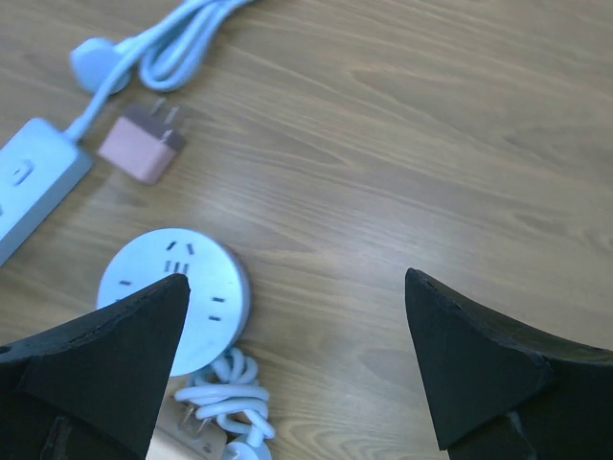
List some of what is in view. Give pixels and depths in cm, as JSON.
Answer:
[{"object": "round socket", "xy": [210, 298], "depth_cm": 25.6}]

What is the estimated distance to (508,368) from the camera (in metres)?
0.073

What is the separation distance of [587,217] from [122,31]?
0.397 meters

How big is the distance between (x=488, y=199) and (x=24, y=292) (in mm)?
365

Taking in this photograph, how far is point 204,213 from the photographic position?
29.1cm

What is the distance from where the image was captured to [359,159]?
29.5 cm

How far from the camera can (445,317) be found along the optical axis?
0.348ft

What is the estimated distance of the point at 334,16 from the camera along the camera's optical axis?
302 mm

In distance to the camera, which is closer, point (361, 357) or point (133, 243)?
point (133, 243)

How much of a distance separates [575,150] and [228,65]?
0.284 meters

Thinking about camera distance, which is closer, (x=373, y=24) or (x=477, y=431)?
(x=477, y=431)

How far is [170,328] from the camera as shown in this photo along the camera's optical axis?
133 mm

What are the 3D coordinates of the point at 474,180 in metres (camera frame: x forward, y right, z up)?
(0.296, 0.130, 0.041)

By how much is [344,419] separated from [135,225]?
217mm

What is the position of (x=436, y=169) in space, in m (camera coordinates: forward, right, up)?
(0.296, 0.100, 0.050)

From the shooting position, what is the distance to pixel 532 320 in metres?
0.290

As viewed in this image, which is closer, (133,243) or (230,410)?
(230,410)

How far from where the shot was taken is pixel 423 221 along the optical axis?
293mm
